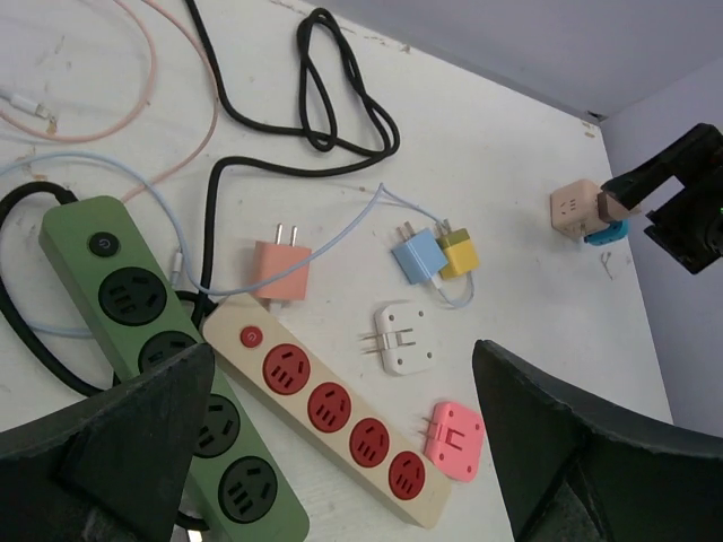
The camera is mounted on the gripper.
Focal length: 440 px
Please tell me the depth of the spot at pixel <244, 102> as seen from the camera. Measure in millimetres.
391 millimetres
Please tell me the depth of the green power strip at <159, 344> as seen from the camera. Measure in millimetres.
258 millimetres
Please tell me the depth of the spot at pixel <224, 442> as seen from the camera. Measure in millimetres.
261 millimetres
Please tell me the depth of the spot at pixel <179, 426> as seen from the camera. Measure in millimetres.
117 millimetres
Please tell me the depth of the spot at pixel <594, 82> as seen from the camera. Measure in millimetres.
715 millimetres
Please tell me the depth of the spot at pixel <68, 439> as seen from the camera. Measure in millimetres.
73 millimetres
